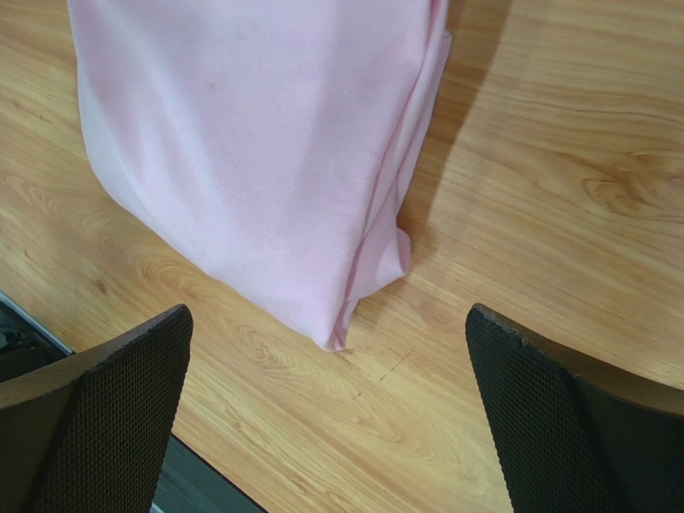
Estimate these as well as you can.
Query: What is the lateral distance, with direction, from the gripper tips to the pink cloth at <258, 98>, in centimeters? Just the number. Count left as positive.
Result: 4
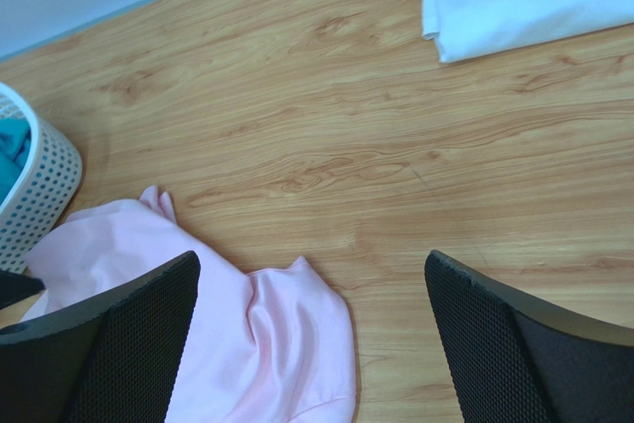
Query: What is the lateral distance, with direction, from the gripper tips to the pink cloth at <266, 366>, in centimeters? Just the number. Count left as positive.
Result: 4
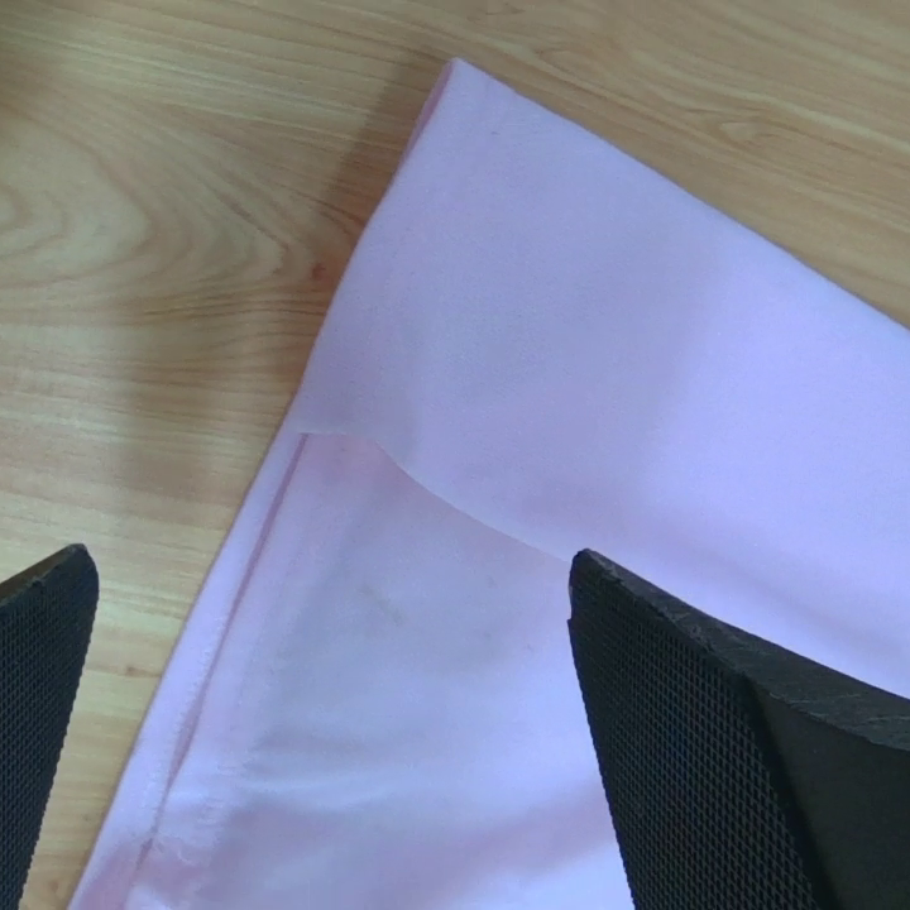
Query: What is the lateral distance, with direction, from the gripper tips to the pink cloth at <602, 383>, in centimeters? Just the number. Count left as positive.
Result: -8
